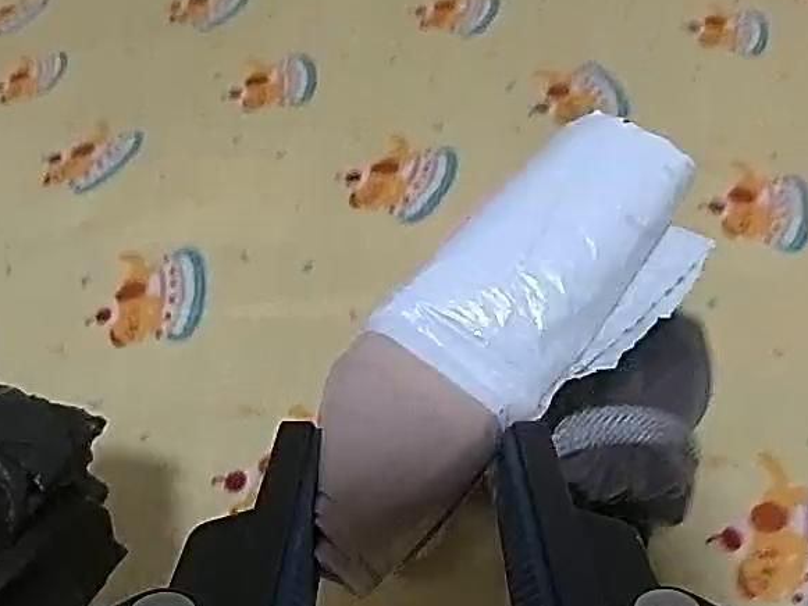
**Should someone behind the camera, looking the same way, grab the white roll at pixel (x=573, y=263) with their left or right hand if they want to reach across their body?**
Left.

**After exchanging the two side halves of this picture, would the left half contain the white roll?**
Yes.

